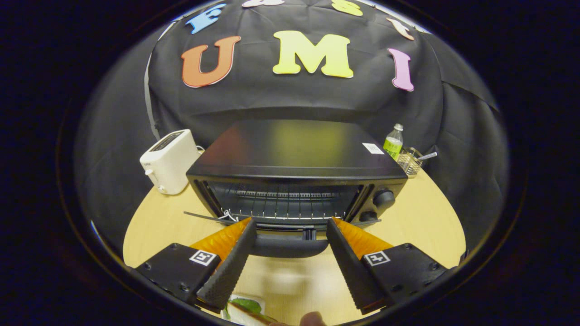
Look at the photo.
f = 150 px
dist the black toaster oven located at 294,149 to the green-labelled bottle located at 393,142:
364 mm
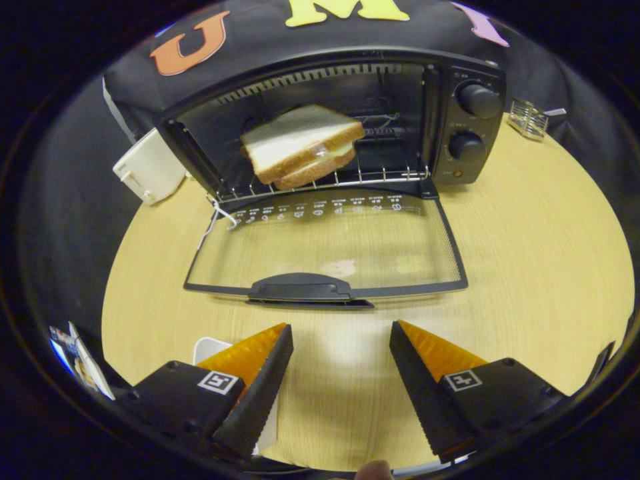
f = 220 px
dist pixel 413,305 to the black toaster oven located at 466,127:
190 mm
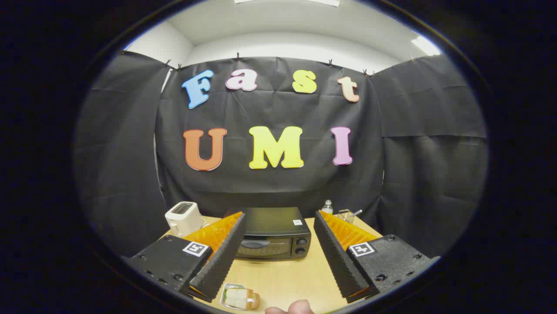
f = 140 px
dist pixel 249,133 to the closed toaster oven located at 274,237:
697 mm
